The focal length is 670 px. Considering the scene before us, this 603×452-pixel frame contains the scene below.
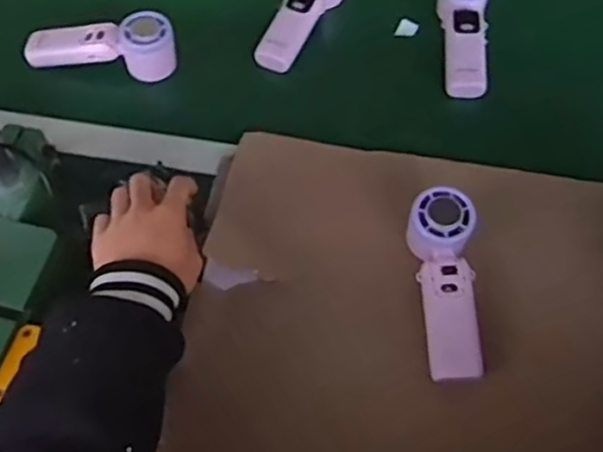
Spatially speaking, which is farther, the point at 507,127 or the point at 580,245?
the point at 507,127

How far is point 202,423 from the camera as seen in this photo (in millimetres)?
555

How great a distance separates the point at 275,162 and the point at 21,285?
0.26m

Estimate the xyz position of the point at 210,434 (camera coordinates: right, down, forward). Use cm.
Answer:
(-7.5, 17.1, 55.4)

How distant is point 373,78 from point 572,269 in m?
0.30

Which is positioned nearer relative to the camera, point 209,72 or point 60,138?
point 60,138

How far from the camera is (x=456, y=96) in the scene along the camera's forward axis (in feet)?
2.43

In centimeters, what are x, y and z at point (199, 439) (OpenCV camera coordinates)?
(-8.3, 17.4, 55.1)

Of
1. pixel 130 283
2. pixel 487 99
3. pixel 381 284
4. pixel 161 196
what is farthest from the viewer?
pixel 487 99

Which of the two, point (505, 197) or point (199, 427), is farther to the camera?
point (505, 197)

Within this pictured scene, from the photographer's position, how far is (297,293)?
0.62m

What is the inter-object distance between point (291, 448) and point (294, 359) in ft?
0.24

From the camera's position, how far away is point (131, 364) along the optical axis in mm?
488

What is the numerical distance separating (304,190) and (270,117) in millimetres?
156

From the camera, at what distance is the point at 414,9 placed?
803mm

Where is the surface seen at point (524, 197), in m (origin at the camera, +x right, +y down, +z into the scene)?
(0.221, -0.029, 0.664)

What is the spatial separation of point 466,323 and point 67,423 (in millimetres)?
322

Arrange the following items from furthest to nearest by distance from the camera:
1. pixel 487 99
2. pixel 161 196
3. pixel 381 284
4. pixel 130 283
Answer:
pixel 487 99
pixel 381 284
pixel 161 196
pixel 130 283

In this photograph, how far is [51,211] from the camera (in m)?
0.62

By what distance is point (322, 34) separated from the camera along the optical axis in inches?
32.20

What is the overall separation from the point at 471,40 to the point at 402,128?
0.12 metres

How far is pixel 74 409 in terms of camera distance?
0.45 meters

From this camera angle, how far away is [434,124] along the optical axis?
0.76 metres
